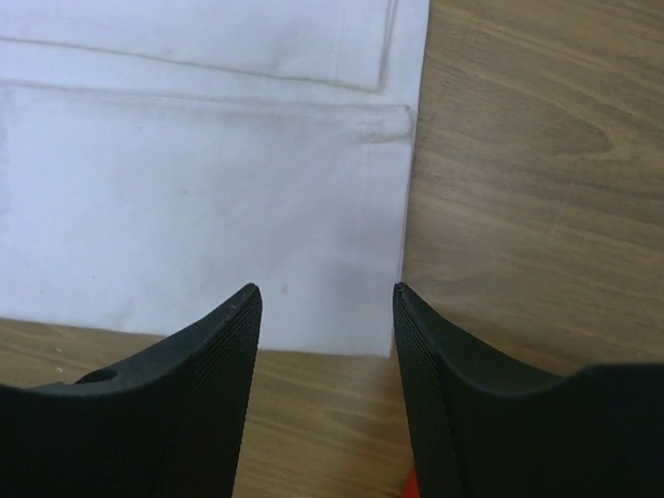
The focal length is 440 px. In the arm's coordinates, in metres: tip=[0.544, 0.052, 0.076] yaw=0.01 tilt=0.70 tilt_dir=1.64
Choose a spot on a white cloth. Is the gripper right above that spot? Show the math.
White cloth: at (310, 22)
Where the gripper would land: (334, 257)
Offset right in the image ≈ -0.009 m
Offset up in the image ≈ 0.102 m
Image right, in the arm's axes = (cos(yaw), sin(yaw)) = (cos(0.01), sin(0.01)) = (1.000, 0.010)
Image up, in the arm's axes = (-sin(yaw), cos(yaw)) = (-0.010, 1.000)
Move = offset right · image right + offset up · image up = -0.009 · (1.000, 0.010) + 0.102 · (-0.010, 1.000) = (-0.010, 0.102) m
Goal = tip + move = (0.544, 0.052) + (-0.010, 0.102) = (0.534, 0.154) m
Length of the move = √((-0.010)² + 0.102²) = 0.102 m
Lined up (within 0.02 m)? 0.102 ≥ 0.02, so no
